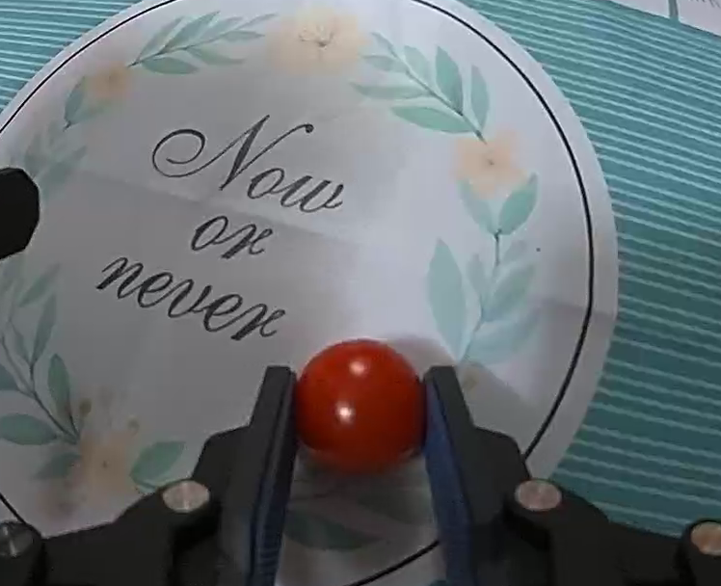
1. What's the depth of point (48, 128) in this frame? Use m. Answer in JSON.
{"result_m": 0.171}
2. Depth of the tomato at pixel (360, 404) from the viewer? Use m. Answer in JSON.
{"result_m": 0.113}
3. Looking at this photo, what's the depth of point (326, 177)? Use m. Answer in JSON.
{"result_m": 0.154}
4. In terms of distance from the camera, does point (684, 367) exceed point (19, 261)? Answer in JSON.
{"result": false}
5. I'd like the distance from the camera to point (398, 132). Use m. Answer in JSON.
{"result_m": 0.158}
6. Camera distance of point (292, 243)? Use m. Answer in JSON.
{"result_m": 0.148}
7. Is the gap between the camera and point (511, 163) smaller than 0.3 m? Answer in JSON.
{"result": true}
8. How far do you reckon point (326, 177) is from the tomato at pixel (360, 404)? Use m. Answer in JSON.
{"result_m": 0.067}
